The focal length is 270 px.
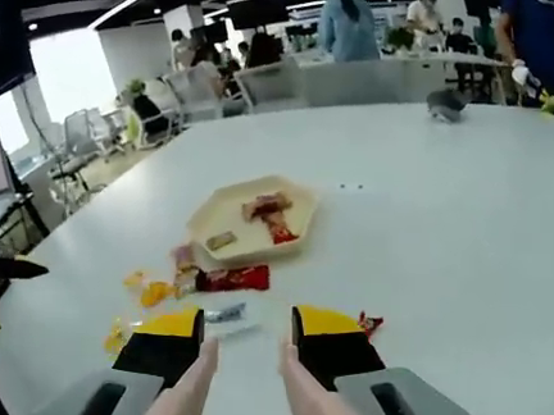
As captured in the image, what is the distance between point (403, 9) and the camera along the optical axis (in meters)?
4.594

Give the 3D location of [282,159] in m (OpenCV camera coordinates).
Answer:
(0.015, -0.115, 0.646)

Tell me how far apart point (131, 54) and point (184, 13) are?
1529mm

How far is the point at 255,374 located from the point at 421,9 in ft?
13.401

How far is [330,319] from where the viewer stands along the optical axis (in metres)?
0.098

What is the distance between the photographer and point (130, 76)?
475.5 centimetres

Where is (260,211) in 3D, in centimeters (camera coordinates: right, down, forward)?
(-2.6, 0.8, 44.8)

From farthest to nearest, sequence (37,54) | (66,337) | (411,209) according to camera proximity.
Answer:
1. (37,54)
2. (411,209)
3. (66,337)

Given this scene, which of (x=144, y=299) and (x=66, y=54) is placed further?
(x=66, y=54)

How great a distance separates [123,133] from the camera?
3922 mm

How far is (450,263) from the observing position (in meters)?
0.296

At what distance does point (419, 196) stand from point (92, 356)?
0.551 meters

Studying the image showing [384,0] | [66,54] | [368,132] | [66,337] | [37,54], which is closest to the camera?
[66,337]

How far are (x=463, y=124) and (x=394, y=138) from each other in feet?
0.856

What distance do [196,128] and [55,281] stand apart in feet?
2.829

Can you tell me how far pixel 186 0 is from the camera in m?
4.574

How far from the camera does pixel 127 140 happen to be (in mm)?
3841

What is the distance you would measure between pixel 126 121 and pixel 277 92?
9.579ft

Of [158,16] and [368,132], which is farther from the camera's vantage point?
[158,16]

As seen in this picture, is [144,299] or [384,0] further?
[384,0]

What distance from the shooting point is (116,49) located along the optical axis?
169.79 inches

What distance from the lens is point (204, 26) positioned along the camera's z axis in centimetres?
315.0

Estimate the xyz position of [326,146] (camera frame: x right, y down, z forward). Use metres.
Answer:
(0.126, -0.151, 0.663)
